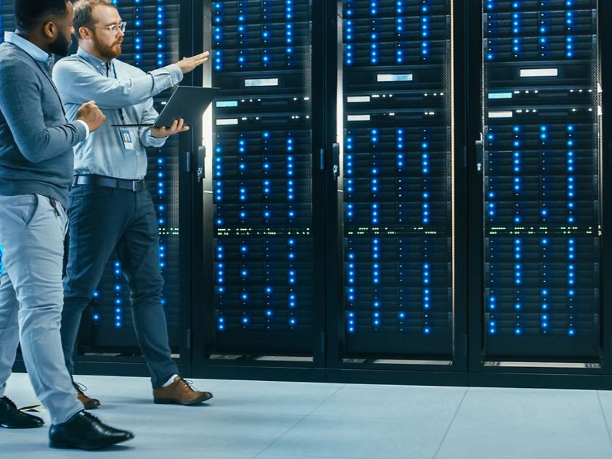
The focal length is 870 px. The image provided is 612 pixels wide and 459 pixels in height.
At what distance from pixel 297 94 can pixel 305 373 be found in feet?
4.51

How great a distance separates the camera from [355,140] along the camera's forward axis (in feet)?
13.9

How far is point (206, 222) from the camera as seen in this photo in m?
4.39

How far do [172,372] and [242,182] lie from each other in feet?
3.58

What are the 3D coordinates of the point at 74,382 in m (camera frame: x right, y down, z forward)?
(-0.99, 0.66, 3.75)

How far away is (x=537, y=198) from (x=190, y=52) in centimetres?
185

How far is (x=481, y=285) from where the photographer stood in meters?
4.08

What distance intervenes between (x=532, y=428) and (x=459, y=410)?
41 cm

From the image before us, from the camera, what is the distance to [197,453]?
284 cm

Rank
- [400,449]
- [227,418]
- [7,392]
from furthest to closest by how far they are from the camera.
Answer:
[7,392], [227,418], [400,449]

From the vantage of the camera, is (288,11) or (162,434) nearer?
(162,434)

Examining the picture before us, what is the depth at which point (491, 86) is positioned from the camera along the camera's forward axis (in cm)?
411

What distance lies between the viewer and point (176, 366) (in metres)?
3.83

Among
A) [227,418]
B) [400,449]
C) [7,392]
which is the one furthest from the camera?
[7,392]

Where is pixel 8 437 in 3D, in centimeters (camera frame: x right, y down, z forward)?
(-104, 73, 308)

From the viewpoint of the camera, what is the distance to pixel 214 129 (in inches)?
173

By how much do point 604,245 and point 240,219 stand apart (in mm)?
1747

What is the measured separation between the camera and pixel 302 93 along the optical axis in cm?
431

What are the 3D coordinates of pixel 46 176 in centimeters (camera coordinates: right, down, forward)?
(-86, -18, 290)

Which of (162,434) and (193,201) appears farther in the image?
(193,201)

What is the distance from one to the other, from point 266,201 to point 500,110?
4.00 ft

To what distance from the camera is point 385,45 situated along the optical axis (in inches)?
165

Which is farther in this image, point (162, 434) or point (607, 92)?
point (607, 92)
